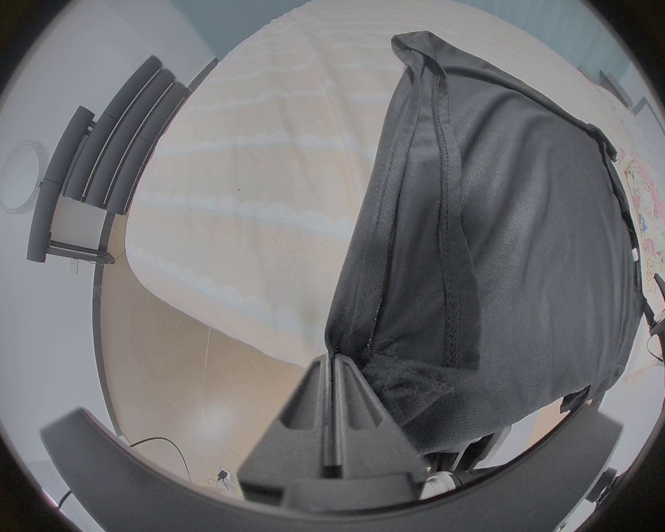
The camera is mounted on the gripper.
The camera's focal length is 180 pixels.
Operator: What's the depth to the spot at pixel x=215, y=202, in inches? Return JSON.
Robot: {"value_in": 6.0}
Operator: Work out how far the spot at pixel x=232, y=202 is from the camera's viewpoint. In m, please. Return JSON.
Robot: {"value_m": 0.148}
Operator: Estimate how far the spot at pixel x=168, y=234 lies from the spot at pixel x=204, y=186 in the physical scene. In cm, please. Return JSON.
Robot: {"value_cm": 7.1}
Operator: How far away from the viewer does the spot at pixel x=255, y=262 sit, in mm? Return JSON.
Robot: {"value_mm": 138}
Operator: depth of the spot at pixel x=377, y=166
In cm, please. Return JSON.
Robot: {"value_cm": 11.5}
